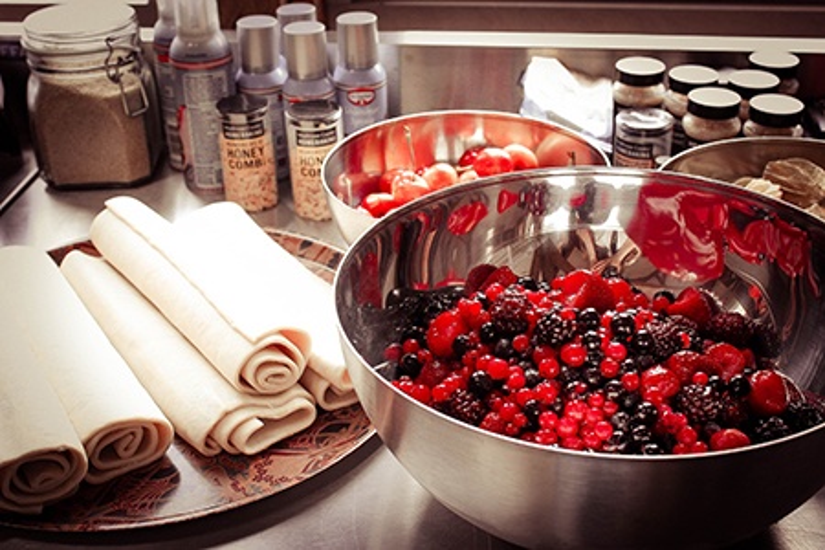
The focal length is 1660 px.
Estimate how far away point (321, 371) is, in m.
1.298
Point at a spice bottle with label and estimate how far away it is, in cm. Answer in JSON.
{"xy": [264, 77], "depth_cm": 156.5}
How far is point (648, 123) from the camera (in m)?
1.488
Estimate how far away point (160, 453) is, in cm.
126.6
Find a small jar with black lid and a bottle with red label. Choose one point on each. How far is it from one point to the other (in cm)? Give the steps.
Small jar with black lid: pixel (681, 92), depth ≈ 154.8 cm
Bottle with red label: pixel (360, 72), depth ≈ 155.8 cm
Gap in the image plane ≈ 30.0 cm
Depth gap = 155.8 − 154.8 = 1.0 cm
Distance = √(gap in the image plane² + depth gap²) = √(30.0² + 1.0²) = 30.0 cm
